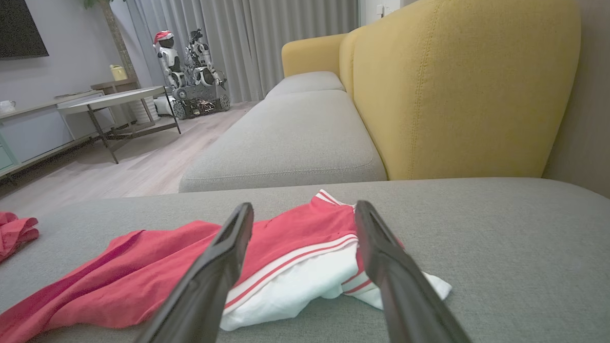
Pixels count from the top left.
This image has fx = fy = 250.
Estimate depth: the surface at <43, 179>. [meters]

1.806 meters.

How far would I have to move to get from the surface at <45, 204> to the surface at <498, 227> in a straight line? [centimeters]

208.0 centimeters.

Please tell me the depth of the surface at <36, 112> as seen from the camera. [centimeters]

185.6 centimeters.

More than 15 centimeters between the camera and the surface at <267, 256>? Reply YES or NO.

YES.

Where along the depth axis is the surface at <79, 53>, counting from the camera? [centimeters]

251.7 centimeters.

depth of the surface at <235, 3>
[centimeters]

335.1 centimeters.

